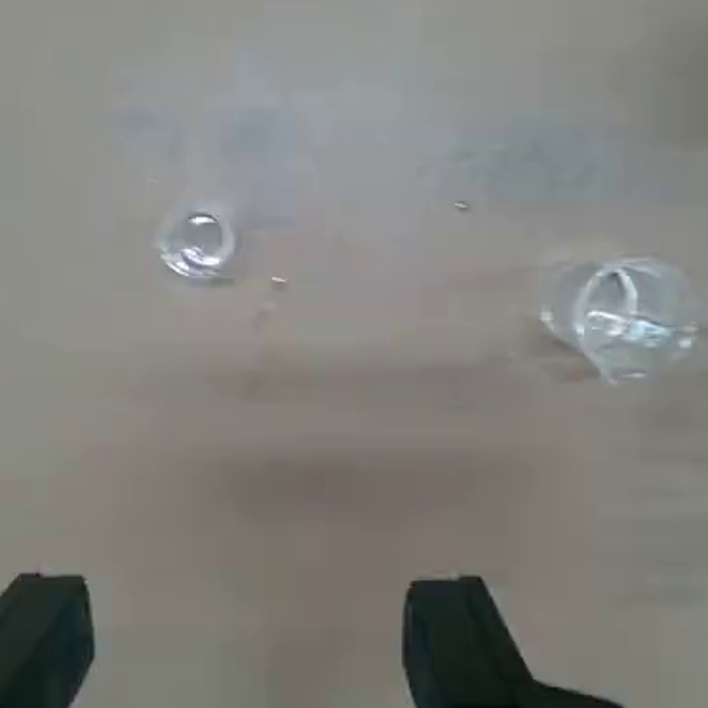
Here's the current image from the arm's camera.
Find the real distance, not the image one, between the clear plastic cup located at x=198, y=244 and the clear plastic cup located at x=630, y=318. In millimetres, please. 336 millimetres.
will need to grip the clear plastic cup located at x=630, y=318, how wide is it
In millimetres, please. 117 millimetres.
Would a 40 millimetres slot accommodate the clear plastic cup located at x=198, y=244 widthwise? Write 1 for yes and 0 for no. 0
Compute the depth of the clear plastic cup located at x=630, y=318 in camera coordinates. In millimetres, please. 561 millimetres.
